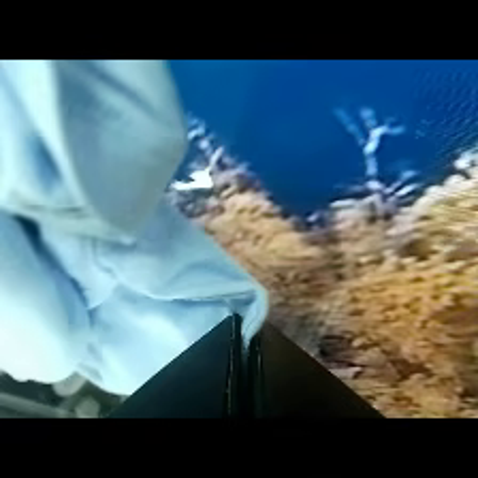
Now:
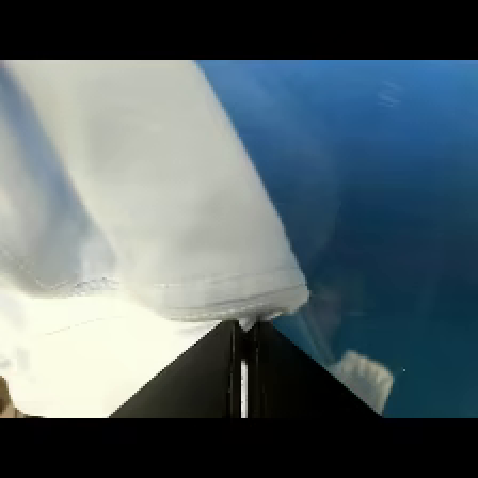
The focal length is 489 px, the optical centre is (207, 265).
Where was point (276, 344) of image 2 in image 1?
on the gripper
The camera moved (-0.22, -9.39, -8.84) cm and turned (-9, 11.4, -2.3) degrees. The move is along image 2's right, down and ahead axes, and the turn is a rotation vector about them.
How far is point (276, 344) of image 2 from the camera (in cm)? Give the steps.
Match in image 1: it moves with the camera, so can't triangulate
Depth ~ 14.4 cm
